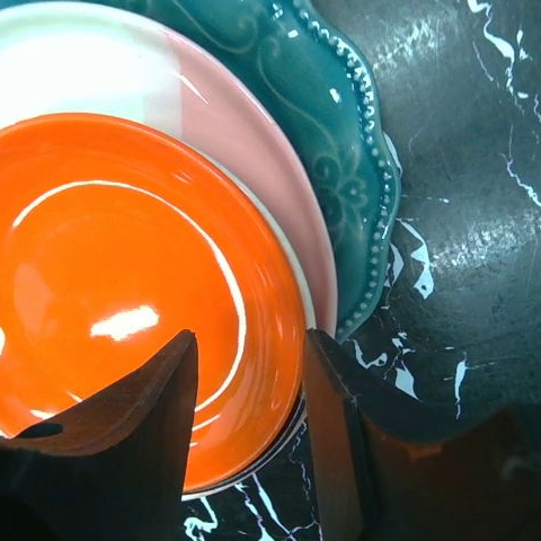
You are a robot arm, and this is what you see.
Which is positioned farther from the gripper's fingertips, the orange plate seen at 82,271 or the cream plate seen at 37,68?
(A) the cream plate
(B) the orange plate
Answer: (A)
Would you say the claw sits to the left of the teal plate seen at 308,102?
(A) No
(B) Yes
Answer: (B)
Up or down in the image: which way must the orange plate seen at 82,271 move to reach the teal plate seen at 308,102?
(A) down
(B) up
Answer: (B)
